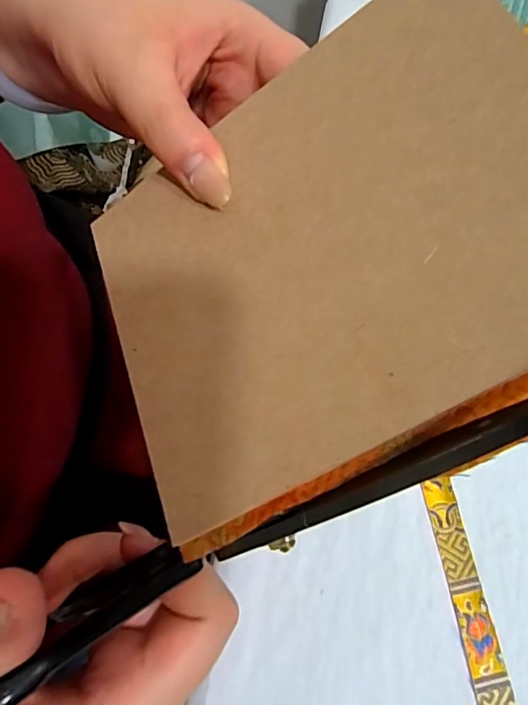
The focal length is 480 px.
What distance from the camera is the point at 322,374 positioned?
13.9 centimetres

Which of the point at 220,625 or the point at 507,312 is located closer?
the point at 507,312

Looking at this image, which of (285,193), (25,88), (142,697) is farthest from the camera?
(25,88)

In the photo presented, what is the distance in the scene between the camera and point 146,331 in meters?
0.177

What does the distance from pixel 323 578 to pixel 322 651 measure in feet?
0.097

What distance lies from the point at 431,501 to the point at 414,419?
15.5 cm

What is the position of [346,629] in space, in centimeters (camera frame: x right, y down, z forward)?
(4.3, 12.7, 24.9)

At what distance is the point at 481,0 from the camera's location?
0.120 metres

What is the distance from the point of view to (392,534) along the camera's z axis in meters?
0.256

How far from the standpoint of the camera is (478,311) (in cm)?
11.7

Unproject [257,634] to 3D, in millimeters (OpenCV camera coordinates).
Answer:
(1, 130, 255)

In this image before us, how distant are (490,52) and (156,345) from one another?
5.53 inches

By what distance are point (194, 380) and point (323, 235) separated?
0.209 ft

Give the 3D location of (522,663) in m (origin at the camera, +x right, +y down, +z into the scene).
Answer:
(0.121, 0.138, 0.230)

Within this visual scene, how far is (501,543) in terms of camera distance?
246mm

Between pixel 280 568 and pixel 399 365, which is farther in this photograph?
pixel 280 568

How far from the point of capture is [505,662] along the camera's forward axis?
23.2cm

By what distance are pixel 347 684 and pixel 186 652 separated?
100mm

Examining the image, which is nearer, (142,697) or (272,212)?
(272,212)

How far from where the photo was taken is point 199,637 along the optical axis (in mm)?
188

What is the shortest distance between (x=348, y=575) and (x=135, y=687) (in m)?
0.112

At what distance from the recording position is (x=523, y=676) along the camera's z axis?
0.229 metres

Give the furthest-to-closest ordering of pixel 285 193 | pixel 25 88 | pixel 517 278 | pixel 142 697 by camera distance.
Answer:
pixel 25 88 > pixel 142 697 > pixel 285 193 > pixel 517 278
